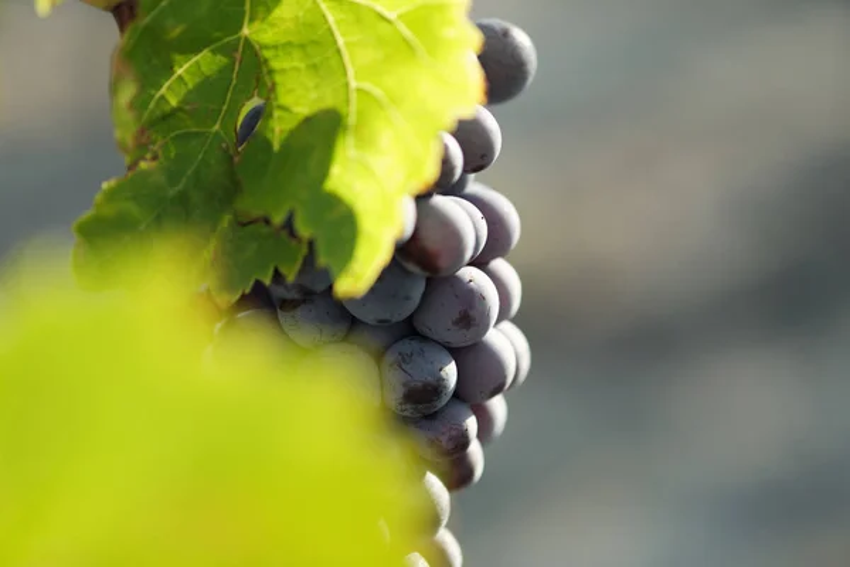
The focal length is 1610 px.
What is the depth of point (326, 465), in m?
0.143
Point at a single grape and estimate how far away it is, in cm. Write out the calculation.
Location: (458, 308)
Edges: (420, 332), (495, 285)
Size in the image = √((495 − 420)² + (332 − 285)²) = 89 px
Actual size ≈ 1.6 cm
Distance from the camera = focal length × actual size / size in the image = 1610 × 1.6 / 89 = 28.9 cm
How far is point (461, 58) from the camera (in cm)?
23.6
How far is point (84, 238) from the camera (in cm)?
25.1
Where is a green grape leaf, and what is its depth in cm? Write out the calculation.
Location: (252, 255)
Edges: (213, 264), (303, 244)
Size in the image = √((303 − 213)² + (264 − 244)²) = 92 px
Actual size ≈ 1.5 cm
Distance from the camera = focal length × actual size / size in the image = 1610 × 1.5 / 92 = 26.2 cm
